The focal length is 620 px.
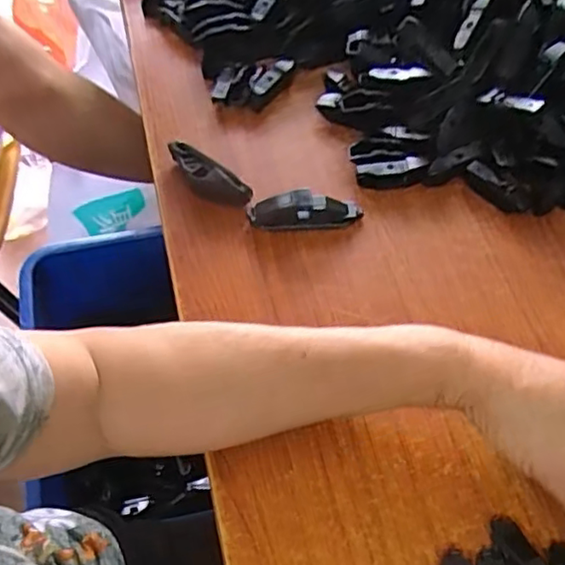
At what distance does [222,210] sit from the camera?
0.48 m

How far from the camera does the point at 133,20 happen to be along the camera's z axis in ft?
2.06

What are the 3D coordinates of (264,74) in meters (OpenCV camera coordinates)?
(-0.016, -0.159, 0.546)

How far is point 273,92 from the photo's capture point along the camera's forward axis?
21.82 inches

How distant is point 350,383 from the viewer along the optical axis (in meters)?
0.33

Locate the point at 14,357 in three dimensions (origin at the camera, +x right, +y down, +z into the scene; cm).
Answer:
(-12.6, 3.7, 28.6)

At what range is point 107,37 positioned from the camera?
82.2 centimetres

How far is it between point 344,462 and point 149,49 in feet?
1.39

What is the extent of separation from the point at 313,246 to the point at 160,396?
0.17m

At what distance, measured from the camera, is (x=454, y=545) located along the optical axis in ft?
1.09

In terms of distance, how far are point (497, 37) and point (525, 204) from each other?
0.13 meters

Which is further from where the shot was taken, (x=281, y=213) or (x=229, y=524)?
(x=281, y=213)

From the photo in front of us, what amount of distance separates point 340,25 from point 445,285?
24.3 centimetres

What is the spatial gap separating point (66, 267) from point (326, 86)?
0.46 metres

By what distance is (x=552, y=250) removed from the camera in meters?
0.46

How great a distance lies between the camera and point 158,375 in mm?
336

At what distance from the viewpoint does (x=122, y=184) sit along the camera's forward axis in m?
0.97

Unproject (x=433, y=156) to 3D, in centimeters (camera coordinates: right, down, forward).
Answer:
(11.2, -8.7, 49.6)

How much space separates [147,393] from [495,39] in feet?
1.24
